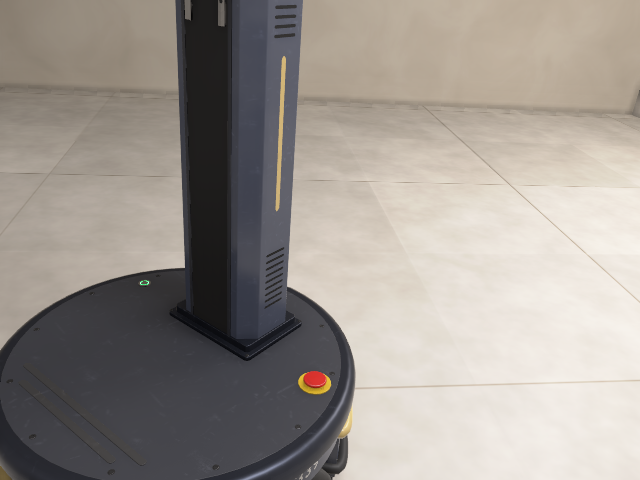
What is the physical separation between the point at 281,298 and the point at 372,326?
0.57 meters

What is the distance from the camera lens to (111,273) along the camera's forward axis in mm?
1556

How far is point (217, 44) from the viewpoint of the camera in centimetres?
71.2

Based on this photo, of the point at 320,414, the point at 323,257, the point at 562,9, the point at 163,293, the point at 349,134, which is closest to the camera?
the point at 320,414

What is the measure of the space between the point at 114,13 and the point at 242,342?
279.1 cm

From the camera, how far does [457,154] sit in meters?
2.72

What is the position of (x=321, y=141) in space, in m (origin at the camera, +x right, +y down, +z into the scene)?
(0.007, -0.465, 2.746)

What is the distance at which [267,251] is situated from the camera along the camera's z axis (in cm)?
83.4

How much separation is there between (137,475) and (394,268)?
1125 millimetres

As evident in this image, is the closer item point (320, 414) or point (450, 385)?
point (320, 414)

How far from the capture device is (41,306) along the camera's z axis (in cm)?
139.9

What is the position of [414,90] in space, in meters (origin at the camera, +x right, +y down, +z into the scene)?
(0.569, -0.900, 3.499)

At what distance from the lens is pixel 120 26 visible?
313.8 cm

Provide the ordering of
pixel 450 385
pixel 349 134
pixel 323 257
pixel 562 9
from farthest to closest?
pixel 562 9 → pixel 349 134 → pixel 323 257 → pixel 450 385

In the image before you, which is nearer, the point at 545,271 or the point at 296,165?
the point at 545,271

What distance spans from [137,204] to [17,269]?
0.50 meters

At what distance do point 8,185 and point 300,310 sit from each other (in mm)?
1500

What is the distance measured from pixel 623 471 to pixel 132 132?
91.19 inches

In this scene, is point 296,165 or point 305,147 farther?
point 305,147

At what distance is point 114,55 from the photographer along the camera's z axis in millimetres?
3201

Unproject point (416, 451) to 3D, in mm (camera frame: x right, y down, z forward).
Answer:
(179, 392, 1078)

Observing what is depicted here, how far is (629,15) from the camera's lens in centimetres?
345.3

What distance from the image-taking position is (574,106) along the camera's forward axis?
3.67m
